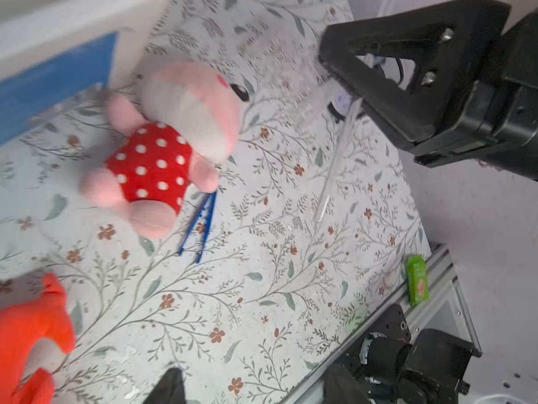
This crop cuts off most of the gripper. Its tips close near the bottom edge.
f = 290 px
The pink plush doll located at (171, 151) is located 23.8 cm from the end effector's fingertips.
